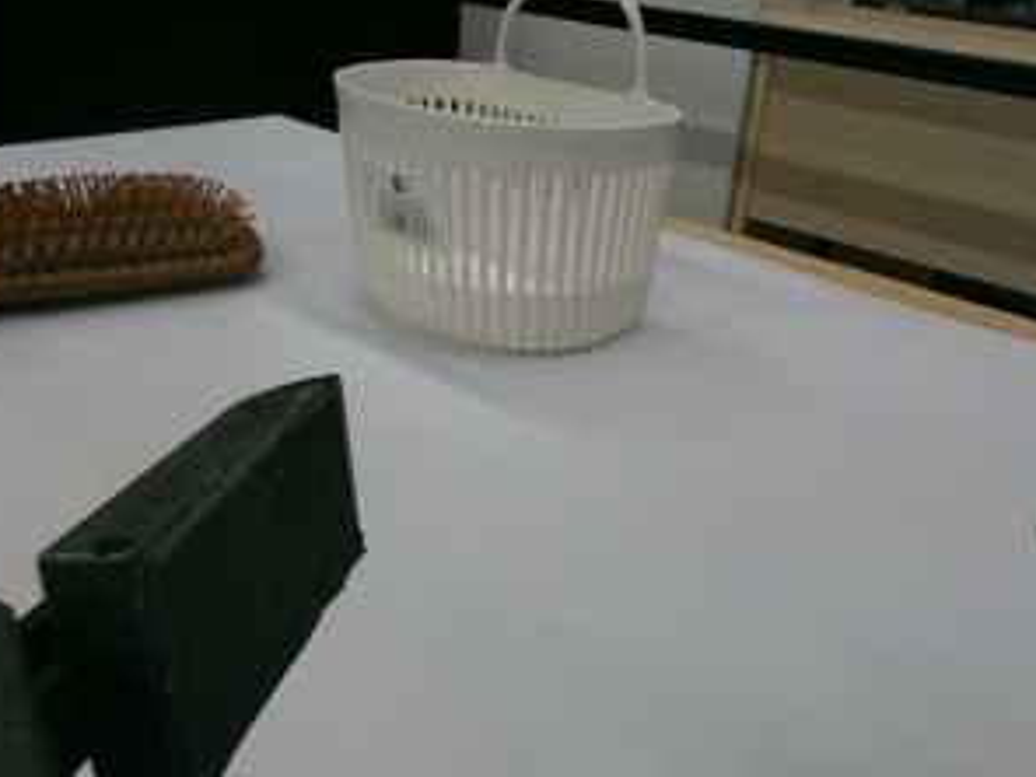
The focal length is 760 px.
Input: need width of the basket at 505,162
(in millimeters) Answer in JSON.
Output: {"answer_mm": 140}
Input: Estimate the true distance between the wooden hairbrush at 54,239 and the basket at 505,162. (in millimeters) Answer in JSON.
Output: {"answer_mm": 212}
